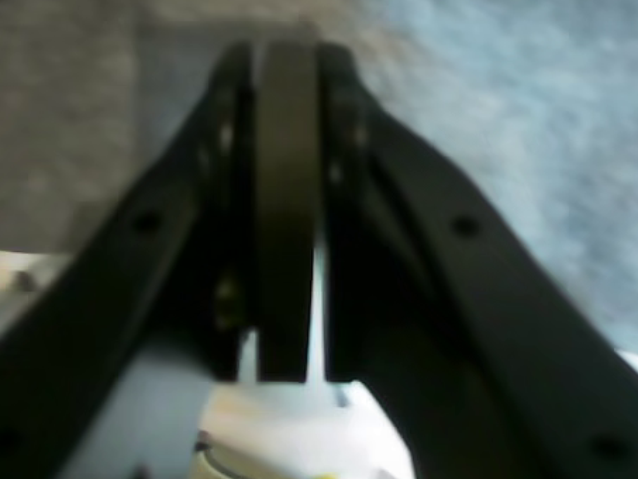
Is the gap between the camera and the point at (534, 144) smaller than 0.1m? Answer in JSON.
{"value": false}
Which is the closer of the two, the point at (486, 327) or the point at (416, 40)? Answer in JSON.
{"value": "point at (486, 327)"}
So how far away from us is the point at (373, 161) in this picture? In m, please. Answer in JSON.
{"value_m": 0.094}
